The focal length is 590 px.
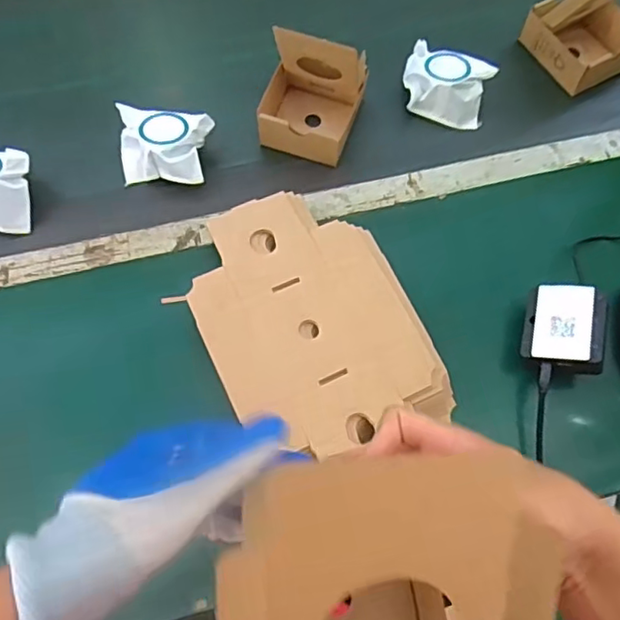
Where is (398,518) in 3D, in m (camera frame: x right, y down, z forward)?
(0.033, 0.078, 0.222)

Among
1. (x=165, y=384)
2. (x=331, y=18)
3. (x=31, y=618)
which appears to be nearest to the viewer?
(x=31, y=618)

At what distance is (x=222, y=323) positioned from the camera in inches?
22.69

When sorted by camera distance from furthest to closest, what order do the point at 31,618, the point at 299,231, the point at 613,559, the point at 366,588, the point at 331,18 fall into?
the point at 331,18
the point at 299,231
the point at 613,559
the point at 31,618
the point at 366,588

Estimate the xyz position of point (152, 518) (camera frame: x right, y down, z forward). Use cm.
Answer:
(-7.3, 9.7, 27.5)

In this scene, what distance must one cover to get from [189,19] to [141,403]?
54.3 centimetres

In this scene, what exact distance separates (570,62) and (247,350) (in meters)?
0.547

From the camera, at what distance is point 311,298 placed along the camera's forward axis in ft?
1.935

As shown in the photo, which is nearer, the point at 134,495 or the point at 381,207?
the point at 134,495

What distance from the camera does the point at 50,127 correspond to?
0.704 m

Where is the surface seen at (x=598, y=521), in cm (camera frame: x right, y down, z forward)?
(14.7, 10.8, 30.0)

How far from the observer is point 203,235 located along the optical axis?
25.39 inches

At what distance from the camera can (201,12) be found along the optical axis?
0.807 meters

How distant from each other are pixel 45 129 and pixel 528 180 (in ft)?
1.907

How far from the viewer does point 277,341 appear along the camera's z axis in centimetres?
57.1

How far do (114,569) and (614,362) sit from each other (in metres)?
0.520

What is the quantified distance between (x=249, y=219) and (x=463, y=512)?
45.6 cm

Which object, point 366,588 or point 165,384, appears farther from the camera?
point 165,384

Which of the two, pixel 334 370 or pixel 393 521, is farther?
pixel 334 370

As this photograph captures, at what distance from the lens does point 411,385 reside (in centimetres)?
55.7

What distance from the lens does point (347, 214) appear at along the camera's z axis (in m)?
0.658

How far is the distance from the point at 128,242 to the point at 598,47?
26.37 inches

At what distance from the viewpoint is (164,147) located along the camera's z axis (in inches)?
25.66
